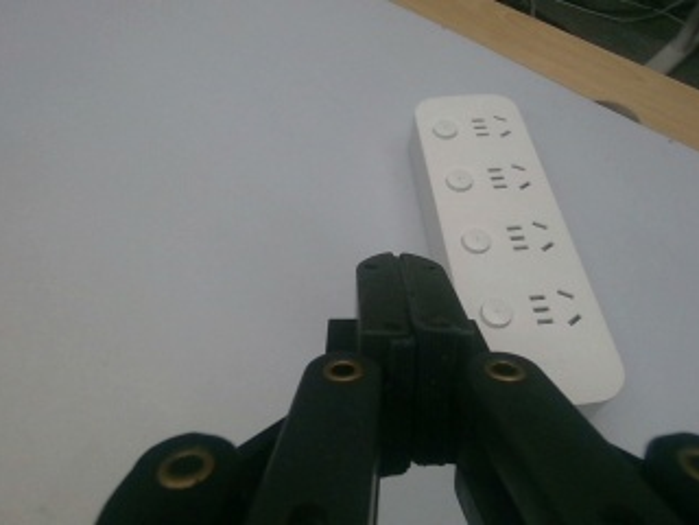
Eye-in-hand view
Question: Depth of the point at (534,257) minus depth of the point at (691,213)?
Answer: -0.055 metres

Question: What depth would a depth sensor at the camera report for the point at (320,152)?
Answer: 0.327 metres

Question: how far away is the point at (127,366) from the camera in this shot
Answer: 0.243 metres

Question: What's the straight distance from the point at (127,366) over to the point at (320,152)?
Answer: 0.181 metres

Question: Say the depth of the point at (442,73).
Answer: 0.372 metres

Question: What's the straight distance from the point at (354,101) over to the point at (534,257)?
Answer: 0.187 metres

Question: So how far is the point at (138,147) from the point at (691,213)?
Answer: 0.365 metres

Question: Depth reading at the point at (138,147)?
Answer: 0.329 metres

